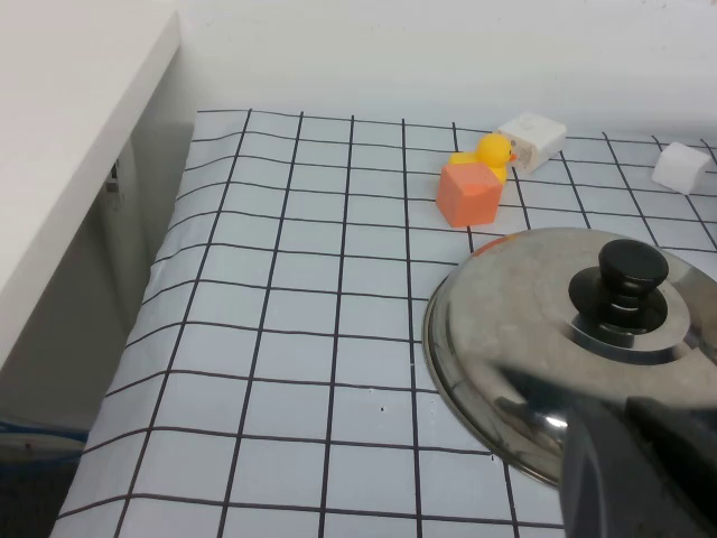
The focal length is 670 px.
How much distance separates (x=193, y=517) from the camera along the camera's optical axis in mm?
331

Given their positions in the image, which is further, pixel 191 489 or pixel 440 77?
pixel 440 77

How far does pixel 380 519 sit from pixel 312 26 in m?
0.451

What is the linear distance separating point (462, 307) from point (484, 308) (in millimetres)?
14

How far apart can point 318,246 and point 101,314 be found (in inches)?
14.93

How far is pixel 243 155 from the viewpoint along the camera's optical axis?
1.931ft

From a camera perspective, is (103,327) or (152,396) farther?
(103,327)

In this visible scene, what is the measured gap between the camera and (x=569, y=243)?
0.450 meters

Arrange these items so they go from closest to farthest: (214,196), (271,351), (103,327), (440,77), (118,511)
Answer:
(118,511)
(271,351)
(214,196)
(440,77)
(103,327)

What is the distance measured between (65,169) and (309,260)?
171 millimetres

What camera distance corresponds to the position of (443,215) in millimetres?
543

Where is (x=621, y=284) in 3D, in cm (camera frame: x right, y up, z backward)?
(14.5, -0.3, -37.0)

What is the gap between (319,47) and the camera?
0.630 metres

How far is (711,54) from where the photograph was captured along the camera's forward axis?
0.637 m

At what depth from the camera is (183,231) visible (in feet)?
1.668

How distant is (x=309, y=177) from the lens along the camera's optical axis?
571 mm

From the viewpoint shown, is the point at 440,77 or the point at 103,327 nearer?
the point at 440,77

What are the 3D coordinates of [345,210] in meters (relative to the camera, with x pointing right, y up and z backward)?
(-0.007, 0.055, -0.539)

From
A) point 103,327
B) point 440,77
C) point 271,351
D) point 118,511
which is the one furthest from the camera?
point 103,327

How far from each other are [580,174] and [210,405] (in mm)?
399

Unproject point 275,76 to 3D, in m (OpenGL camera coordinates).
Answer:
(-0.076, 0.193, -0.648)

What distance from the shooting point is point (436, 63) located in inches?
25.19

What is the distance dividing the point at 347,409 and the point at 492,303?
107 millimetres
